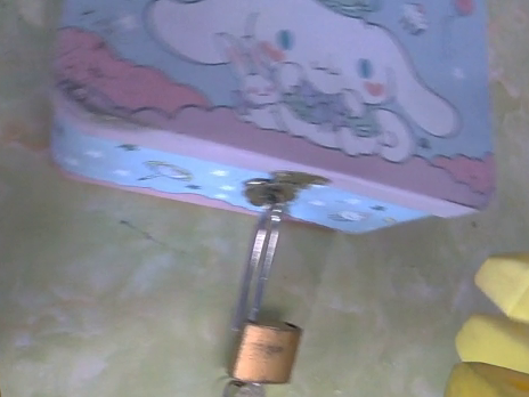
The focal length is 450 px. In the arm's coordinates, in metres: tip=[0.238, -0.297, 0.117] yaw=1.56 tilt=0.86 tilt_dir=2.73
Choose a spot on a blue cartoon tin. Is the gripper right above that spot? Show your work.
Blue cartoon tin: pixel (273, 46)
Going straight down, the gripper lands at: (120, 344)
Gap right in the image ~ 0.029 m
Gap up in the image ~ 0.101 m
Image right, in the arm's axes = (cos(yaw), sin(yaw)) = (cos(1.56), sin(1.56)) = (0.011, 1.000)
Image up, in the arm's axes = (-sin(yaw), cos(yaw)) = (-1.000, 0.011)
Move = gap right * image right + gap up * image up = 0.029 * (0.011, 1.000) + 0.101 * (-1.000, 0.011) = (-0.101, 0.030) m
New position = tip + move = (0.238, -0.297) + (-0.101, 0.030) = (0.137, -0.267) m
Length of the move = sqrt((-0.101)**2 + 0.030**2) = 0.105 m
Lined up (within 0.02 m)? 0.105 >= 0.02, so no
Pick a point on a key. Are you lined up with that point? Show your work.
Key: pixel (241, 396)
Going straight down, the gripper lands at: (120, 344)
Gap right in the image ~ 0.056 m
Gap up in the image ~ -0.021 m
Image right, in the arm's axes = (cos(yaw), sin(yaw)) = (cos(1.56), sin(1.56)) = (0.011, 1.000)
Image up, in the arm's axes = (-sin(yaw), cos(yaw)) = (-1.000, 0.011)
Move = gap right * image right + gap up * image up = 0.056 * (0.011, 1.000) + (-0.021) * (-1.000, 0.011) = (0.022, 0.056) m
New position = tip + move = (0.238, -0.297) + (0.022, 0.056) = (0.260, -0.241) m
Length of the move = sqrt(0.022**2 + 0.056**2) = 0.060 m
Lined up (within 0.02 m)? 0.060 >= 0.02, so no
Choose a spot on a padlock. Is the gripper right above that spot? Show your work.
Padlock: pixel (267, 350)
Going straight down, the gripper lands at: (120, 344)
Gap right in the image ~ 0.060 m
Gap up in the image ~ -0.001 m
Image right, in the arm's axes = (cos(yaw), sin(yaw)) = (cos(1.56), sin(1.56)) = (0.011, 1.000)
Image up, in the arm's axes = (-sin(yaw), cos(yaw)) = (-1.000, 0.011)
Move = gap right * image right + gap up * image up = 0.060 * (0.011, 1.000) + (-0.001) * (-1.000, 0.011) = (0.002, 0.060) m
New position = tip + move = (0.238, -0.297) + (0.002, 0.060) = (0.240, -0.237) m
Length of the move = sqrt(0.002**2 + 0.060**2) = 0.060 m
Lined up (within 0.02 m)? 0.060 >= 0.02, so no
